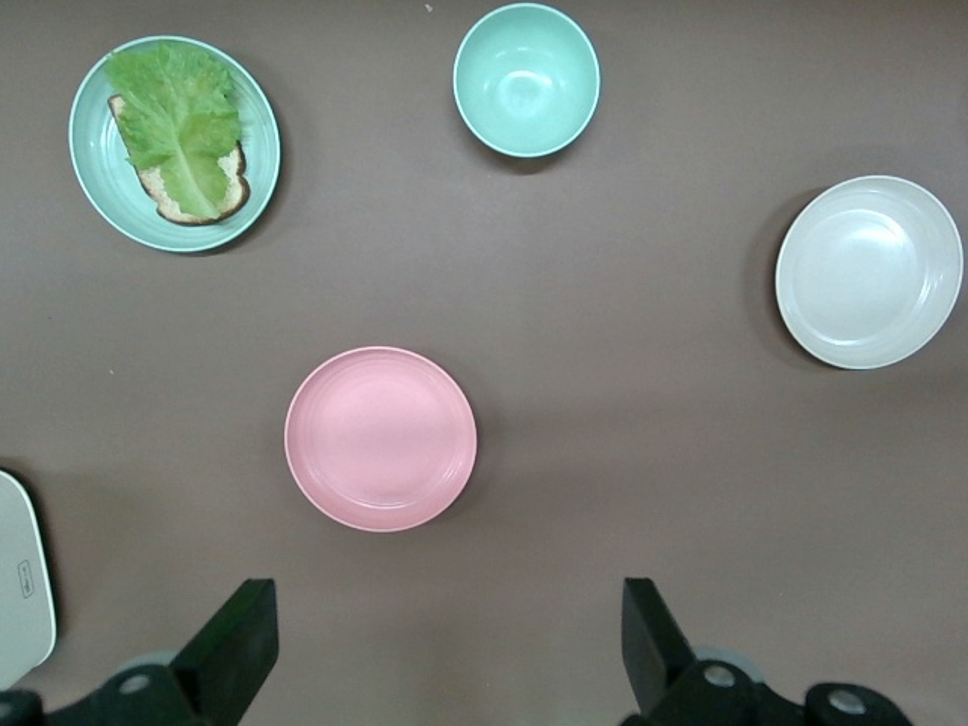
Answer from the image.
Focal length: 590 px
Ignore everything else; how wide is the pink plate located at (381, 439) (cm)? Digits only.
19.8
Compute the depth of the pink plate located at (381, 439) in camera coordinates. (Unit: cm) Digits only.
62.4
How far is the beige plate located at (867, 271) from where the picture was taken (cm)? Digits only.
59.7
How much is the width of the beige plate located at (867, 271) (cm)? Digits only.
18.9
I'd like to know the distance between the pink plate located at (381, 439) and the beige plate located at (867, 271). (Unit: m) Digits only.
0.533
